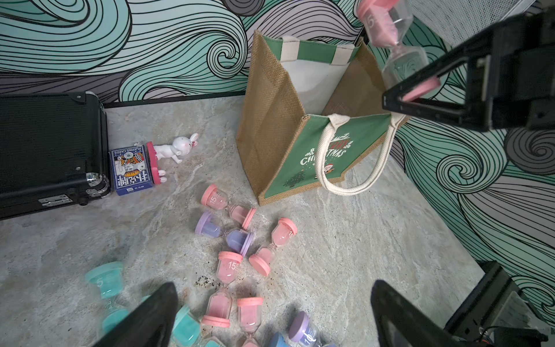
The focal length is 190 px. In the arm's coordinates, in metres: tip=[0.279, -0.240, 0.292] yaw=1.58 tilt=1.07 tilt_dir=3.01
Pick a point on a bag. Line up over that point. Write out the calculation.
Bag: at (270, 129)
Spot straight below the gripper: (230, 306)
Offset right in the picture ≈ 0.026 m
Offset up in the picture ≈ 0.228 m
Picture right, in the arm's axes = (cos(yaw), sin(yaw)) = (cos(1.58), sin(1.58)) = (-0.009, 1.000)
Picture up, in the arm's axes = (-sin(yaw), cos(yaw)) = (-1.000, -0.009)
Move = offset right × picture right + offset up × picture up = 0.026 × (-0.009, 1.000) + 0.228 × (-1.000, -0.009) = (-0.228, 0.024) m
New position = tip + move = (0.279, -0.240) + (-0.228, 0.024) = (0.051, -0.216) m
Distance to move = √((-0.228)² + 0.024²) = 0.229 m
Lined up to begin with (within 0.02 m)? 0.229 ≥ 0.02, so no
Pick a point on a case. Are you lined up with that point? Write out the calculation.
Case: at (44, 141)
Spot straight below the gripper: (230, 306)
Offset right in the picture ≈ -0.330 m
Offset up in the picture ≈ 0.211 m
Picture right, in the arm's axes = (cos(yaw), sin(yaw)) = (cos(1.58), sin(1.58)) = (-0.009, 1.000)
Picture up, in the arm's axes = (-sin(yaw), cos(yaw)) = (-1.000, -0.009)
Move = offset right × picture right + offset up × picture up = -0.330 × (-0.009, 1.000) + 0.211 × (-1.000, -0.009) = (-0.208, -0.332) m
New position = tip + move = (0.279, -0.240) + (-0.208, -0.332) = (0.071, -0.572) m
Distance to move = √((-0.208)² + (-0.332)²) = 0.392 m
Lined up (within 0.02 m)? 0.392 ≥ 0.02, so no
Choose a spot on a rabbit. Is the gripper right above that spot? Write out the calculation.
Rabbit: at (177, 146)
Spot straight below the gripper: (230, 306)
Offset right in the picture ≈ -0.143 m
Offset up in the picture ≈ 0.263 m
Picture right, in the arm's axes = (cos(yaw), sin(yaw)) = (cos(1.58), sin(1.58)) = (-0.009, 1.000)
Picture up, in the arm's axes = (-sin(yaw), cos(yaw)) = (-1.000, -0.009)
Move = offset right × picture right + offset up × picture up = -0.143 × (-0.009, 1.000) + 0.263 × (-1.000, -0.009) = (-0.262, -0.145) m
New position = tip + move = (0.279, -0.240) + (-0.262, -0.145) = (0.017, -0.385) m
Distance to move = √((-0.262)² + (-0.145)²) = 0.299 m
Lined up (within 0.02 m)? 0.299 ≥ 0.02, so no
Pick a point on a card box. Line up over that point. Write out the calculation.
Card box: at (130, 168)
Spot straight below the gripper: (230, 306)
Offset right in the picture ≈ -0.215 m
Offset up in the picture ≈ 0.210 m
Picture right, in the arm's axes = (cos(yaw), sin(yaw)) = (cos(1.58), sin(1.58)) = (-0.009, 1.000)
Picture up, in the arm's axes = (-sin(yaw), cos(yaw)) = (-1.000, -0.009)
Move = offset right × picture right + offset up × picture up = -0.215 × (-0.009, 1.000) + 0.210 × (-1.000, -0.009) = (-0.208, -0.217) m
New position = tip + move = (0.279, -0.240) + (-0.208, -0.217) = (0.071, -0.457) m
Distance to move = √((-0.208)² + (-0.217)²) = 0.301 m
Lined up to begin with (within 0.02 m)? 0.301 ≥ 0.02, so no
